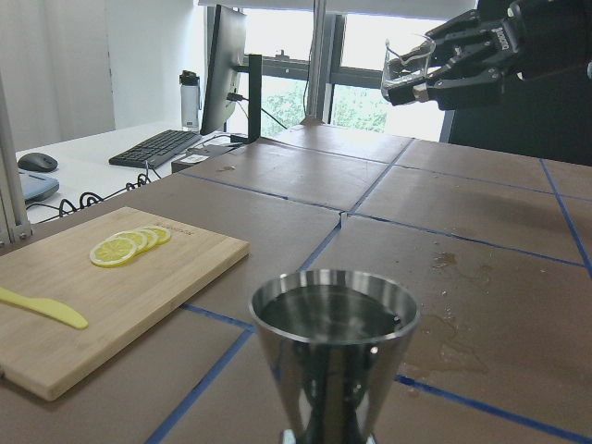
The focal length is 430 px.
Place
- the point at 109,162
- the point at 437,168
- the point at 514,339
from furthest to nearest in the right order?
the point at 109,162, the point at 437,168, the point at 514,339

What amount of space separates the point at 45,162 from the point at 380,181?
2.962ft

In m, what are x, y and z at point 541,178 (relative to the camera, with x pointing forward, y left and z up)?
(1.147, -0.655, 0.124)

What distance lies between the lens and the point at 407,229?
2.497 ft

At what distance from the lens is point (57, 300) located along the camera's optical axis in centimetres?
46.4

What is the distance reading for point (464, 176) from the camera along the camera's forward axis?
1.107 m

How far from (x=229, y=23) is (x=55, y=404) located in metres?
1.034

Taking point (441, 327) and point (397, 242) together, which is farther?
point (397, 242)

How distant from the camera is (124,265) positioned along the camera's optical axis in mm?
538

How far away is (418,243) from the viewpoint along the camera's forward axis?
28.07 inches

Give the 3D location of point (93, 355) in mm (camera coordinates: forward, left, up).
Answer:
(395, 186, -121)

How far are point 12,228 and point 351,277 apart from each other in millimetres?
598

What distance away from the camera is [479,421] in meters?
0.384

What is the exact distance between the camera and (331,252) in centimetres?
66.4

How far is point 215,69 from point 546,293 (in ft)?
2.891

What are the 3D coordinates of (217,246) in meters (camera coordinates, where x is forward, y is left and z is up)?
(0.609, 0.111, -0.031)

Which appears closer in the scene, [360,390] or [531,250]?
[360,390]

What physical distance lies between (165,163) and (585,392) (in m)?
1.175

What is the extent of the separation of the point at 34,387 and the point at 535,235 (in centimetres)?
79.0

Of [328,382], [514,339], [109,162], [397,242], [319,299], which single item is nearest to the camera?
[328,382]

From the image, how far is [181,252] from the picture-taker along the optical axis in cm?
58.6

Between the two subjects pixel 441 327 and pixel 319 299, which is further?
pixel 441 327

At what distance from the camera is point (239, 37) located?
1266mm
